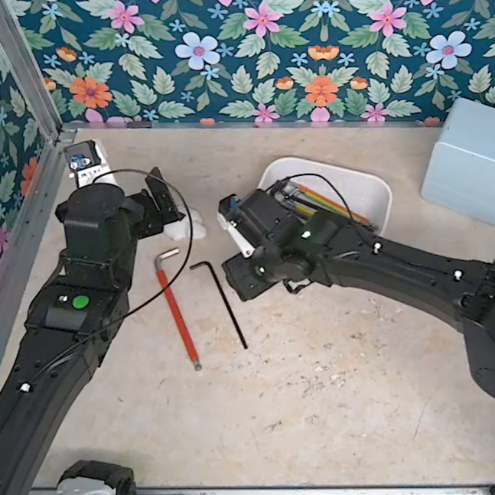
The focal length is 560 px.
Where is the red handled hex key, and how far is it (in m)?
(161, 275), 0.994 m
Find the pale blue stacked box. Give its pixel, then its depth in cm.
(486, 163), 94.9 cm
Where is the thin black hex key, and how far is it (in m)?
(223, 297), 0.968 m
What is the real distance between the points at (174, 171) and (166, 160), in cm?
4.0
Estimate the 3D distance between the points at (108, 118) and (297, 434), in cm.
78.8
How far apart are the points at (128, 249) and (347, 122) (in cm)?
72.3
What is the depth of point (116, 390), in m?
0.882
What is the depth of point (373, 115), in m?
1.245
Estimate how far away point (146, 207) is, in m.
0.691
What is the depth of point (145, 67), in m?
1.153
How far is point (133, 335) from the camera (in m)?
0.933
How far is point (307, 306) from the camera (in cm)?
96.3
